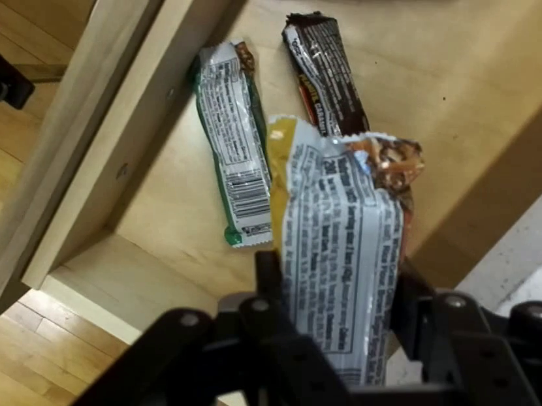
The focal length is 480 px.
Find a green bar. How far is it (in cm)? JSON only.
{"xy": [235, 143], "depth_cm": 31.3}
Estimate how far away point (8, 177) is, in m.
1.123
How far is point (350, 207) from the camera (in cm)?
14.1
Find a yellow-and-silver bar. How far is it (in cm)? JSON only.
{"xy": [343, 221], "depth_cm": 14.3}
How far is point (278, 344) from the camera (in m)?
0.103
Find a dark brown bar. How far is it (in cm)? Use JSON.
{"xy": [327, 72], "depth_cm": 28.7}
